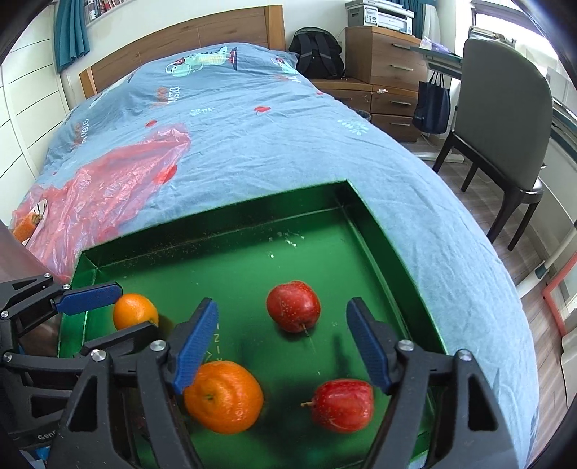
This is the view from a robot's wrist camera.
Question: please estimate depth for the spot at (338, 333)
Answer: ~13.8 cm

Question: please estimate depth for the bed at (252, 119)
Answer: ~41.8 cm

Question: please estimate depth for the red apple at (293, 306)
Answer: ~12.7 cm

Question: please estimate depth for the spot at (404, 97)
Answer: ~108.6 cm

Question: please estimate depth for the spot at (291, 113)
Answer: ~43.6 cm

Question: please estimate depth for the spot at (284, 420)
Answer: ~10.5 cm

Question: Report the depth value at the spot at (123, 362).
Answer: ~6.3 cm

